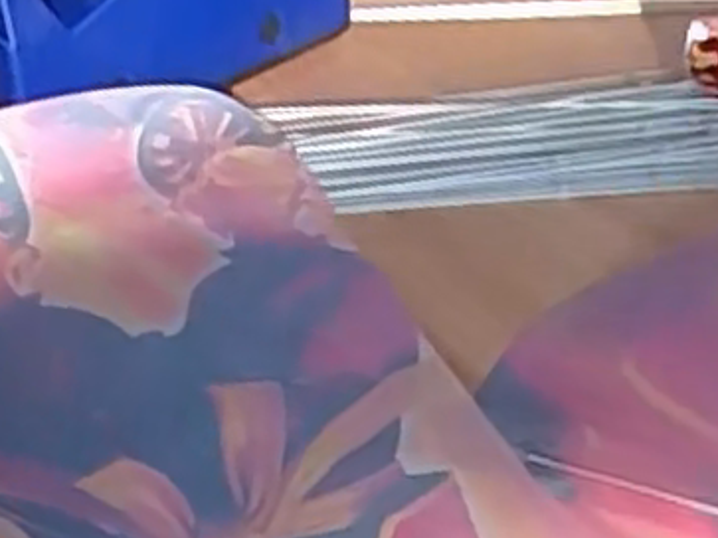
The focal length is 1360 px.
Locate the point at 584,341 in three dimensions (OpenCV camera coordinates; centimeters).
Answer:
(8.7, 2.8, 53.9)

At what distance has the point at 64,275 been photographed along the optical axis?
0.559m

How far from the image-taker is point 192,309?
548mm

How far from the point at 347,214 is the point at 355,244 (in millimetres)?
21

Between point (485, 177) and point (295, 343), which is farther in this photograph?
point (485, 177)

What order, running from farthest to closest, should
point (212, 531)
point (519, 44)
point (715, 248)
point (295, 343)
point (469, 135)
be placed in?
point (519, 44) → point (469, 135) → point (715, 248) → point (295, 343) → point (212, 531)

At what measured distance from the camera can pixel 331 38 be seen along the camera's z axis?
0.705 meters

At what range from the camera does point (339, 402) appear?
50.8 cm

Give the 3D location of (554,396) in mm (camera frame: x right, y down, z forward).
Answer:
(72, 48, 513)

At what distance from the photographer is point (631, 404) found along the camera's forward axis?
507 millimetres

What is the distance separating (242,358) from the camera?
1.716 ft

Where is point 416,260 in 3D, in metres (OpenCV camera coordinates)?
(0.024, -0.004, 0.577)

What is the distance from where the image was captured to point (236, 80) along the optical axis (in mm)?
670

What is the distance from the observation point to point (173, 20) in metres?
0.632

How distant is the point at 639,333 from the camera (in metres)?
0.540

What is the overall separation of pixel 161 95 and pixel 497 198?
160mm

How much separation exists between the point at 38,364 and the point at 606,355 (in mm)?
219

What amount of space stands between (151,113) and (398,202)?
0.399ft

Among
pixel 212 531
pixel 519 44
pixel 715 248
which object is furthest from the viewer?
pixel 519 44

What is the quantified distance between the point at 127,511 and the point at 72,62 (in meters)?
0.222

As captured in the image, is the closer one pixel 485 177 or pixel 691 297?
pixel 691 297

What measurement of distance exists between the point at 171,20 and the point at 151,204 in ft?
0.304

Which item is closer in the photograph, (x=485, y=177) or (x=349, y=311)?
(x=349, y=311)
